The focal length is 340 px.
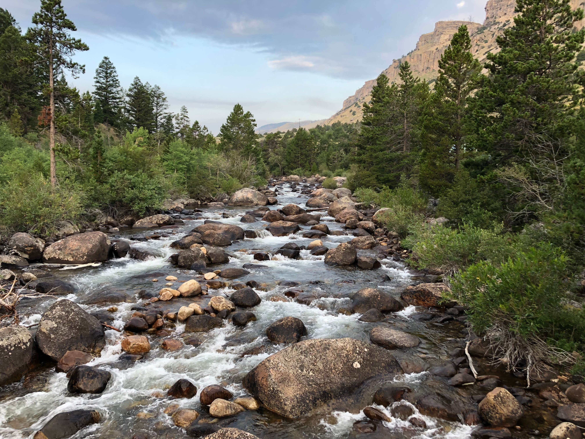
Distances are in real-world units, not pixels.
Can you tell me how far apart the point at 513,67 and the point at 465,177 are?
568 centimetres

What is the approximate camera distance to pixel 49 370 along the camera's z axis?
7.62 meters

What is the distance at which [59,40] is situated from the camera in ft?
68.1

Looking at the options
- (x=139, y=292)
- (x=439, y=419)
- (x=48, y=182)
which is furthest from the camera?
(x=48, y=182)

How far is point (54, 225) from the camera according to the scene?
61.8 feet

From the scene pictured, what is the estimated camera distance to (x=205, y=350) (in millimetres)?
8703

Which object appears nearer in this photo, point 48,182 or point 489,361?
point 489,361

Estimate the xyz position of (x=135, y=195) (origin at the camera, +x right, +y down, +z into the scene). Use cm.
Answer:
(-1183, -178, 2564)

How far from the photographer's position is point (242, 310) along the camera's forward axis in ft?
36.6

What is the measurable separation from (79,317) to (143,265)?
24.2 ft

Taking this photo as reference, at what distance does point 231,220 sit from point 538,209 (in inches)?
806

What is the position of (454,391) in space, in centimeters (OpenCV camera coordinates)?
(330, 348, 691)

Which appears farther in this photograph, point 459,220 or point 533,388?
point 459,220

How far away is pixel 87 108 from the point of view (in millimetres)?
50625

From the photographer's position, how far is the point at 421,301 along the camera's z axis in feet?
37.8

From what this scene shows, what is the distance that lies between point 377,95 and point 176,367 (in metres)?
38.6

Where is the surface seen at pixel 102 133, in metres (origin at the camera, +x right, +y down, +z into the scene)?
(-35.31, -15.94, 63.22)

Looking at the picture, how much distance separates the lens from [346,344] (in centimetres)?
775

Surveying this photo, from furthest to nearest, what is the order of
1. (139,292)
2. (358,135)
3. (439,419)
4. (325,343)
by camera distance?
(358,135), (139,292), (325,343), (439,419)

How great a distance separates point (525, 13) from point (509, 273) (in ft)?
52.0

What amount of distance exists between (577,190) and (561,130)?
976 cm

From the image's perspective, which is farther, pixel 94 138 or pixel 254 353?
pixel 94 138

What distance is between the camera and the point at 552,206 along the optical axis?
40.1 ft
